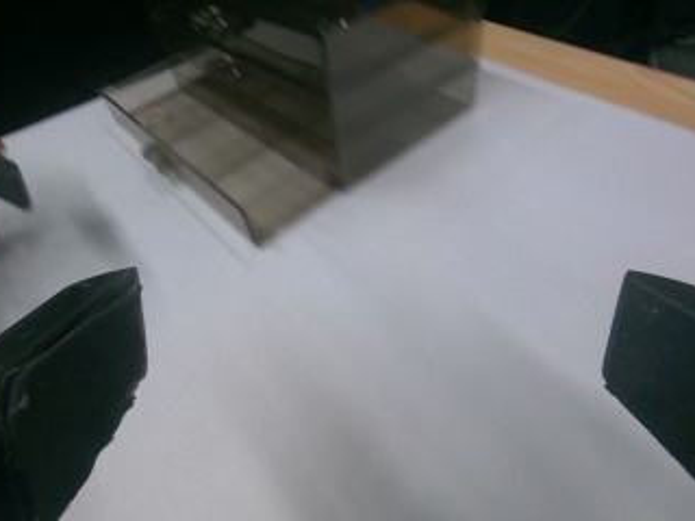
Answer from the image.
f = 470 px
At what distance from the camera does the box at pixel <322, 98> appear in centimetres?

26.1

